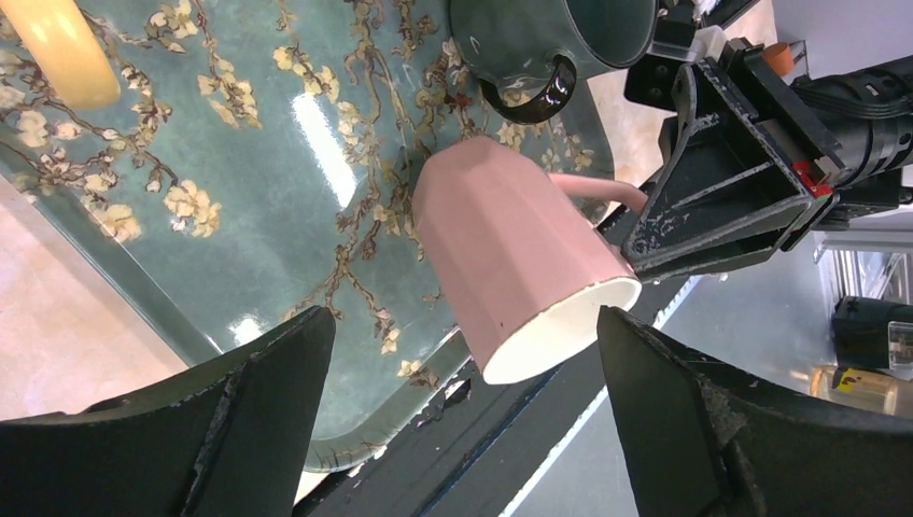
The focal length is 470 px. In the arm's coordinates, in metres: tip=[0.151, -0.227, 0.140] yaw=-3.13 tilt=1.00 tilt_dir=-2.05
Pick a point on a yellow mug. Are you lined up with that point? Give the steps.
Yellow mug: at (48, 22)
Going straight down, the gripper lands at: (327, 288)
Offset right in the picture ≈ -0.102 m
Offset up in the picture ≈ 0.074 m
Picture right, in the arm's axes = (cos(yaw), sin(yaw)) = (cos(-3.13), sin(-3.13)) = (-1.000, -0.012)
Picture up, in the arm's axes = (-sin(yaw), cos(yaw)) = (0.012, -1.000)
Move = offset right · picture right + offset up · picture up = -0.102 · (-1.000, -0.012) + 0.074 · (0.012, -1.000) = (0.103, -0.073) m
Target = tip + move = (0.151, -0.227) + (0.103, -0.073) = (0.254, -0.300) m
Distance to move = √(0.103² + (-0.073)²) = 0.126 m
Lined up (within 0.02 m)? 0.126 ≥ 0.02, so no
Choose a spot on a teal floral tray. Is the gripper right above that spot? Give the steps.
Teal floral tray: at (223, 189)
Going straight down, the gripper lands at: (327, 288)
Offset right in the picture ≈ -0.050 m
Offset up in the picture ≈ 0.049 m
Picture right, in the arm's axes = (cos(yaw), sin(yaw)) = (cos(-3.13), sin(-3.13)) = (-1.000, -0.012)
Picture up, in the arm's axes = (-sin(yaw), cos(yaw)) = (0.012, -1.000)
Move = offset right · picture right + offset up · picture up = -0.050 · (-1.000, -0.012) + 0.049 · (0.012, -1.000) = (0.051, -0.048) m
Target = tip + move = (0.151, -0.227) + (0.051, -0.048) = (0.202, -0.275) m
Distance to move = √(0.051² + (-0.048)²) = 0.070 m
Lined up (within 0.02 m)? 0.070 ≥ 0.02, so no
